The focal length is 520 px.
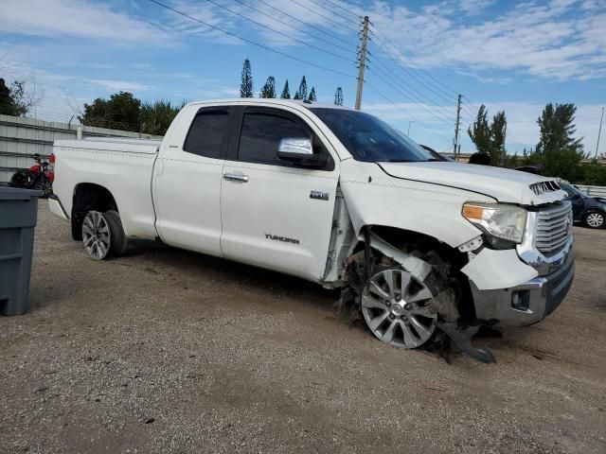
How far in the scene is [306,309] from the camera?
5.07m

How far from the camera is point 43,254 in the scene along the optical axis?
670cm

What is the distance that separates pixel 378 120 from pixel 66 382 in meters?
3.79

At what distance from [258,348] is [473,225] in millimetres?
1851

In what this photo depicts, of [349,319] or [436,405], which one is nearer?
[436,405]

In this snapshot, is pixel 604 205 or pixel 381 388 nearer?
pixel 381 388

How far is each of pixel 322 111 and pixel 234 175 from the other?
103 cm

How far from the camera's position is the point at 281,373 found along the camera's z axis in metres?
3.61

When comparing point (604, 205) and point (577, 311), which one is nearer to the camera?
point (577, 311)

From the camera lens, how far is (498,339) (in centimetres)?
458

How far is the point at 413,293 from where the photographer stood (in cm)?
403

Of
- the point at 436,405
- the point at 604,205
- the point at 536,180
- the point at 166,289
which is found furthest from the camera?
the point at 604,205

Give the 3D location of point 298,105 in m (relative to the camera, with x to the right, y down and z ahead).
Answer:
(-0.04, -1.14, 4.86)

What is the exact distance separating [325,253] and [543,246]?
168 centimetres

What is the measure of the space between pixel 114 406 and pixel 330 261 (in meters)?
2.08

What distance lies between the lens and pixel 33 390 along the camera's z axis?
3176mm

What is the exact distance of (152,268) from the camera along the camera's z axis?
6387mm

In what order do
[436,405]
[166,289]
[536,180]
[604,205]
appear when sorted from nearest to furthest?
[436,405], [536,180], [166,289], [604,205]

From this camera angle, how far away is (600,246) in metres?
12.2

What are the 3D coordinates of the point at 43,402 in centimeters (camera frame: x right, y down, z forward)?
(-152, 103, 304)

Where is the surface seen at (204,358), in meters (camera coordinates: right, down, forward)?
(-0.72, 0.96, 3.76)

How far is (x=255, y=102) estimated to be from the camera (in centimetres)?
518

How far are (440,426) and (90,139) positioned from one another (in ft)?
18.3
